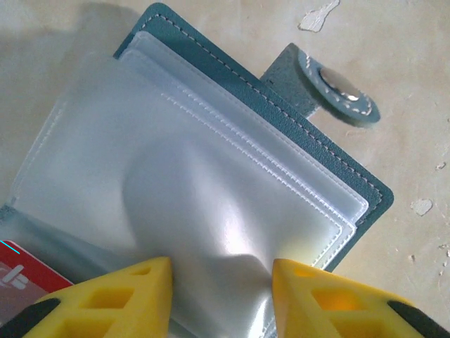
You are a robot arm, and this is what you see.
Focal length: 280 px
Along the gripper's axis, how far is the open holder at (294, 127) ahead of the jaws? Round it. About 2cm
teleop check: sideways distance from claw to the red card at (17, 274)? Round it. 7cm to the left
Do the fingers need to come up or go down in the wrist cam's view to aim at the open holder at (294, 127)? Up
